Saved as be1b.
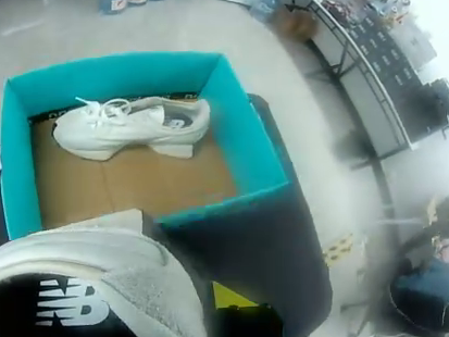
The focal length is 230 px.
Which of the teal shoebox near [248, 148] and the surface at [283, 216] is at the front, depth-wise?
The teal shoebox near [248, 148].
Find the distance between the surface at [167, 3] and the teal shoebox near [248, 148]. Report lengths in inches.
92.9 inches.
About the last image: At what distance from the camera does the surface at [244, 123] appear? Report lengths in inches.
16.5 inches.
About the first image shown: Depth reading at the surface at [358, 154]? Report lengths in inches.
91.5 inches.
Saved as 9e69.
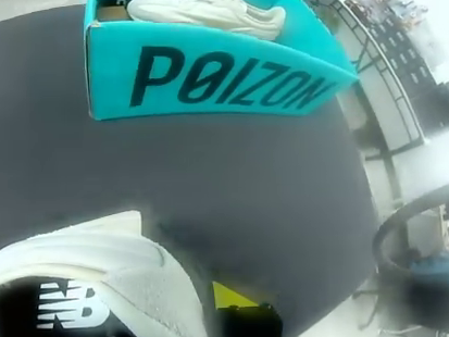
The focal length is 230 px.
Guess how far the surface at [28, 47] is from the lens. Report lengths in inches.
9.6 inches.
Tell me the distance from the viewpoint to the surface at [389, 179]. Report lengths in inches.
88.8 inches.
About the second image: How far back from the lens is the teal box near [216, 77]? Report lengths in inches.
10.4 inches.
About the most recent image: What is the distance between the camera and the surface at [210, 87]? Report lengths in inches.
11.0 inches.
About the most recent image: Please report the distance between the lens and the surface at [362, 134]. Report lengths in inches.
87.5 inches.
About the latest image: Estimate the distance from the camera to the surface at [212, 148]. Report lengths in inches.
13.1 inches.
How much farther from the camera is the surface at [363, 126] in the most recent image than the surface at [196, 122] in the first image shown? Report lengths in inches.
75.4 inches.
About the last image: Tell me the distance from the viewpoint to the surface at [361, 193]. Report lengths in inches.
19.5 inches.
